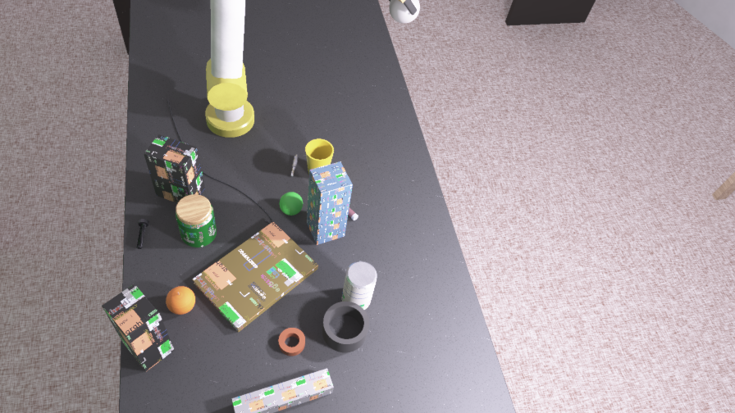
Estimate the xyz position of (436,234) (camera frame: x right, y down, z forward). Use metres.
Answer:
(0.172, 0.070, 1.476)

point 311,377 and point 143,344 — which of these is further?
point 311,377

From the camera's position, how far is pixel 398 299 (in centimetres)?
136.2

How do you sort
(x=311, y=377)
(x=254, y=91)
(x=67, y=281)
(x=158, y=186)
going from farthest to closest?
(x=67, y=281)
(x=254, y=91)
(x=158, y=186)
(x=311, y=377)

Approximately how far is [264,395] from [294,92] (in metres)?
0.881

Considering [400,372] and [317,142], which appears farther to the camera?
[317,142]

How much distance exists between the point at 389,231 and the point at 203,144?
0.541m

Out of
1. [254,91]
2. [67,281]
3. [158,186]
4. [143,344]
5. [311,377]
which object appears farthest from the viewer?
[67,281]

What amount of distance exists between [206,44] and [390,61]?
1.828ft

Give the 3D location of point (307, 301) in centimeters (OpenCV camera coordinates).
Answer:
(-13.5, 21.5, 133.3)

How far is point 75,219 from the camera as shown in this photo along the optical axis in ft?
7.973

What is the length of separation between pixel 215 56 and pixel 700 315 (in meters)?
2.237

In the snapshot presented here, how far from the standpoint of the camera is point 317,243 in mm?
1417

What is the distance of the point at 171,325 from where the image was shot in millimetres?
1266

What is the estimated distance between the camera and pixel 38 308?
2199mm

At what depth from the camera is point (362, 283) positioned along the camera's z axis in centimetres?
123.7

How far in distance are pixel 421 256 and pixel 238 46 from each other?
65.7 cm

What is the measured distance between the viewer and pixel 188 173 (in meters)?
1.344

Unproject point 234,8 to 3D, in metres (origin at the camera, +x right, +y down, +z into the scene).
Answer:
(-0.288, -0.429, 1.284)

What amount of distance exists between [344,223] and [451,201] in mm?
1382

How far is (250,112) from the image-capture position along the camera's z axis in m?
1.592

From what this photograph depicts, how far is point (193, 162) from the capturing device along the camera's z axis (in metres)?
1.351

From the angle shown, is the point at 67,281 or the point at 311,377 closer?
the point at 311,377
